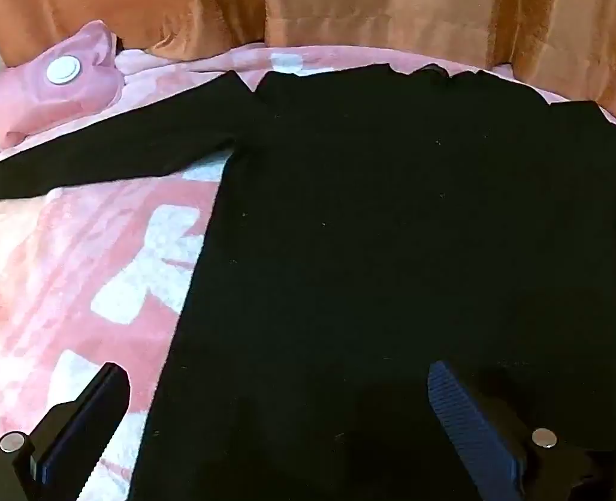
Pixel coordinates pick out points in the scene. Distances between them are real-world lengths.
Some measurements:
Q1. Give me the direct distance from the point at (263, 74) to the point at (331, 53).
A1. approx. 9.1 centimetres

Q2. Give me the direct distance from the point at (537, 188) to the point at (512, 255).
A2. approx. 9.0 centimetres

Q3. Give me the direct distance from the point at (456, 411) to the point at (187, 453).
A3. approx. 14.8 centimetres

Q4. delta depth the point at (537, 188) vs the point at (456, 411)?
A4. approx. 17.9 centimetres

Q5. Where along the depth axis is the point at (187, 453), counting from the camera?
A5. approx. 17.1 centimetres

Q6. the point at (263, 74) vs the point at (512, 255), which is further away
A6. the point at (263, 74)

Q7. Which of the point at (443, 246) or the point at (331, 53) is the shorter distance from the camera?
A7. the point at (443, 246)

